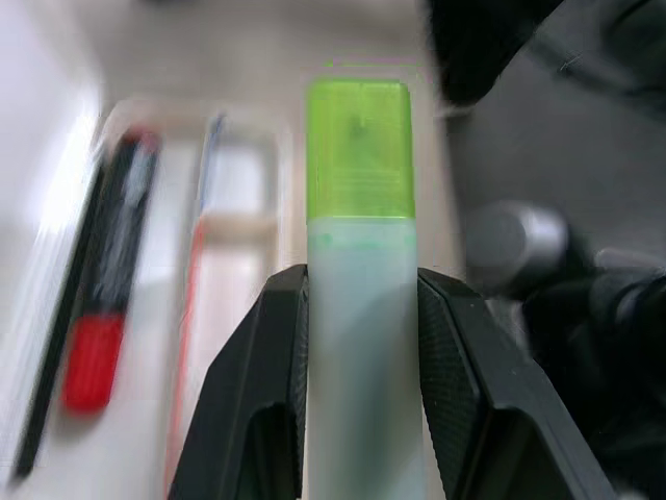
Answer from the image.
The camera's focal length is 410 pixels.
<question>What's the spatial distance between point [202, 310] and point [120, 134] in cm? Format: JSON</question>
<answer>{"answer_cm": 10}</answer>
<question>What's the depth of point [258, 335] in this frame in cm? Format: JSON</question>
<answer>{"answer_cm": 7}</answer>
<question>Point [302, 382] is less than 20cm from camera, true? Format: JSON</question>
<answer>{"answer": true}</answer>
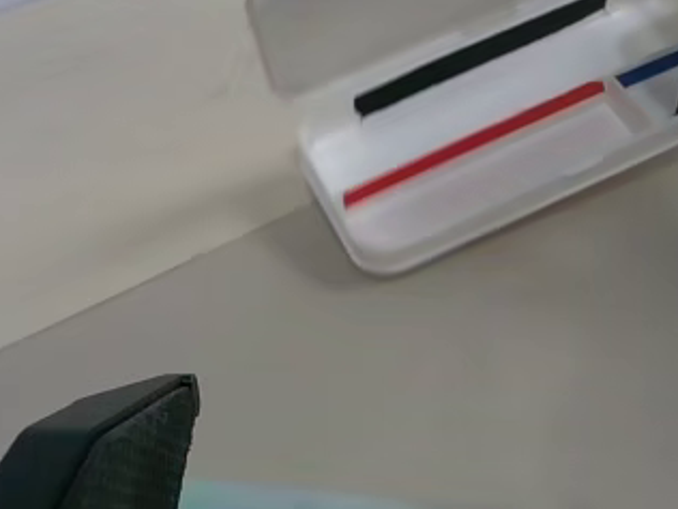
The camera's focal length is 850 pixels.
<question>What's the spatial distance between point [524, 254] and point [610, 507] in cm? Format: JSON</question>
<answer>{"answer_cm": 11}</answer>
<question>What's the depth of point [237, 200] in this frame in cm? Format: JSON</question>
<answer>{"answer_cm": 40}</answer>
<question>Point [582, 488] is less than 20cm from camera, true? Format: JSON</question>
<answer>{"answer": false}</answer>
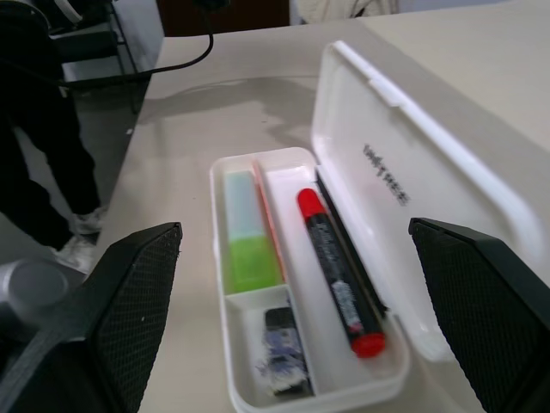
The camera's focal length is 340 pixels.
<question>What's the spatial distance between point [426, 135] and point [243, 277] in cm? Format: JSON</question>
<answer>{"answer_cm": 13}</answer>
<question>What's the depth of point [332, 62] in this frame in cm? Format: JSON</question>
<answer>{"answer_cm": 24}</answer>
<question>Point [243, 277] is less than 15cm from camera, true? Format: JSON</question>
<answer>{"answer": false}</answer>
